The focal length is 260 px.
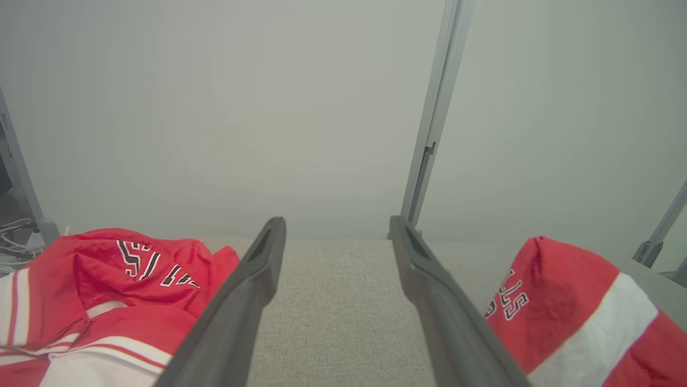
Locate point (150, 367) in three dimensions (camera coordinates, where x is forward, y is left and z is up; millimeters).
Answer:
(198, 150, -125)

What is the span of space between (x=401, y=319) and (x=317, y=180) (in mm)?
464

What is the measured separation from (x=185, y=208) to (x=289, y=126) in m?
0.348

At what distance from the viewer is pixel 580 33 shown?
61.9 cm

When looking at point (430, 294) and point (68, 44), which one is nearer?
point (430, 294)

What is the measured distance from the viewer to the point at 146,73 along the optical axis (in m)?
0.542

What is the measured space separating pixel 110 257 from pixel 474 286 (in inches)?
18.07

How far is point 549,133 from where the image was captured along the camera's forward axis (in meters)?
0.726

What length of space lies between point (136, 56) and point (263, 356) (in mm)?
643

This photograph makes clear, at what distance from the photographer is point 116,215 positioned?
660 mm

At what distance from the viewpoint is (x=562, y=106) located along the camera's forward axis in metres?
0.696

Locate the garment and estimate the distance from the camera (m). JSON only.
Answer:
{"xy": [569, 307], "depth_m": 0.194}

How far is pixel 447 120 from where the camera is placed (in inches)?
26.96

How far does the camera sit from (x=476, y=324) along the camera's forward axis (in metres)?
0.061

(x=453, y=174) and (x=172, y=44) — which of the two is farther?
(x=453, y=174)

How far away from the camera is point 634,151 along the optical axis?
775 mm

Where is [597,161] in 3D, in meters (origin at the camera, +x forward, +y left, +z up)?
(0.779, -0.783, 0.138)
